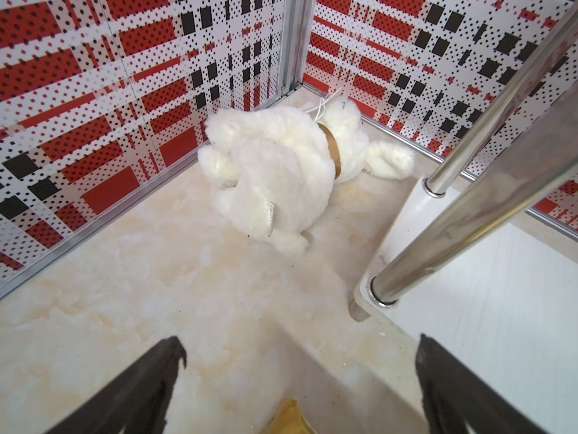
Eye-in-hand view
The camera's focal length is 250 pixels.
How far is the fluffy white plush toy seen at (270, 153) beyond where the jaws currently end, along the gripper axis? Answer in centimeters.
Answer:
17.0
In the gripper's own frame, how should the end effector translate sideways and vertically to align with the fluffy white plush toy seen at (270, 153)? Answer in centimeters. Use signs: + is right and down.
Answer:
(-2.2, -2.8)
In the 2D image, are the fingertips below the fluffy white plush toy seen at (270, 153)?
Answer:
yes
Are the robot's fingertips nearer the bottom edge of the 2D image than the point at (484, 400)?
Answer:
no
